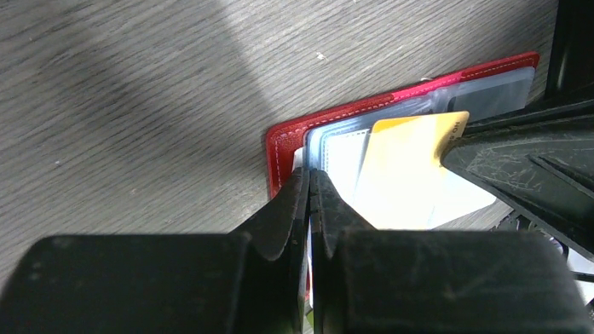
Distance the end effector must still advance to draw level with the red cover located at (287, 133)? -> 6 millimeters more.
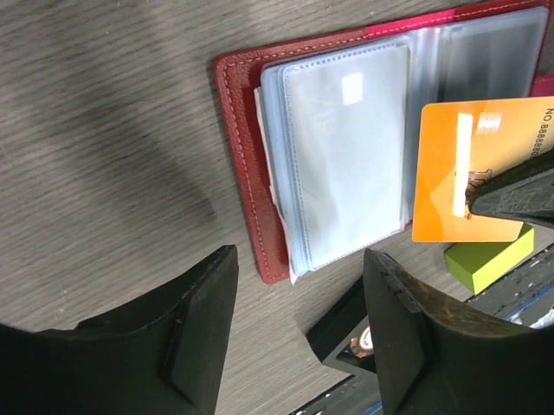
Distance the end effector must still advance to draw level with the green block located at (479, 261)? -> 39 millimeters more.
